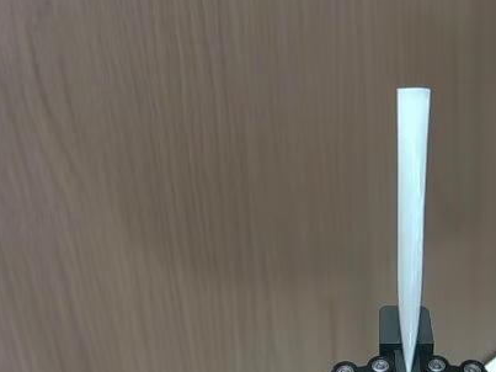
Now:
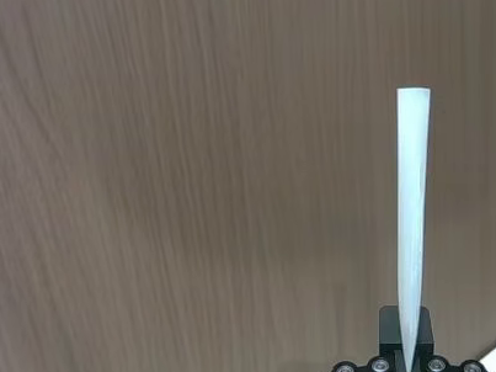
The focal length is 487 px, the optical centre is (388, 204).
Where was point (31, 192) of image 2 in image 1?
[59, 222]
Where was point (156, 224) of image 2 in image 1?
[170, 250]
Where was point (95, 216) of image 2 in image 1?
[115, 242]
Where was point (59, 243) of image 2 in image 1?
[82, 267]
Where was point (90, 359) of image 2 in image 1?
out of view
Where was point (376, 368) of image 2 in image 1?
on the gripper
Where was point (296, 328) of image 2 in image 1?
[295, 346]
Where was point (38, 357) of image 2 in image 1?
out of view
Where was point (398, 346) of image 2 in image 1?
on the gripper
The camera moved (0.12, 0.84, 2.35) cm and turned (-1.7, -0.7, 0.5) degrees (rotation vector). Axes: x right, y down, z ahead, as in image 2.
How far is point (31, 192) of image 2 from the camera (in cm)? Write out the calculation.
Match in image 1: (59, 222)
Lens distortion: too large to triangulate
Depth ≈ 21.6 cm
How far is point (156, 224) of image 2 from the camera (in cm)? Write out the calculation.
Match in image 1: (170, 250)
Lens distortion: small
Corrected for the turn = (170, 250) rotated by (1.7, 0.7, -0.5) degrees = (178, 237)
Parallax in x = 178 - 156 = 22 px
Pixels from centre = 178 - 388 = -210 px
Depth = (focal length × move right - pixels from centre × move ahead) / parallax = (487 × 0.12 - (-210) × 2.35) / 22 = (58.44 - (-493.5)) / 22 = 551.94 / 22 = 25.1 cm
